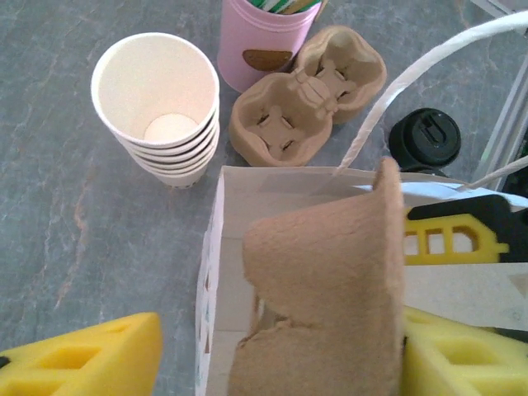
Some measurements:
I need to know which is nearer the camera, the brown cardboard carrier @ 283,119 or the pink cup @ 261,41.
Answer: pink cup
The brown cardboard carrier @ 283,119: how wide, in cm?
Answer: 9
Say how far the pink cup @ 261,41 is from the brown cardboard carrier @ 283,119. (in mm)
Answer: 100
